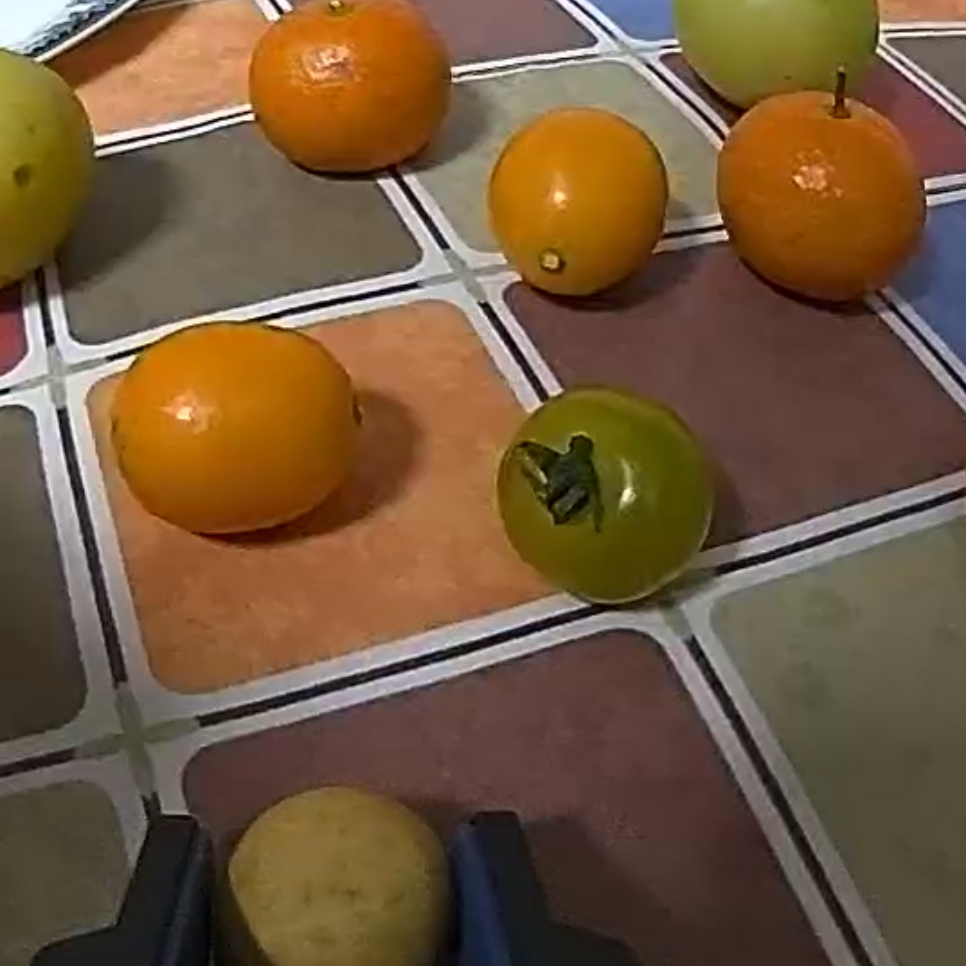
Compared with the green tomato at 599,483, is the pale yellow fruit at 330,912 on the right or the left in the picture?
left
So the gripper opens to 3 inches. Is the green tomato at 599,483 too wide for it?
nope
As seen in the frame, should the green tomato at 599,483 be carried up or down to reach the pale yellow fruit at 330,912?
down
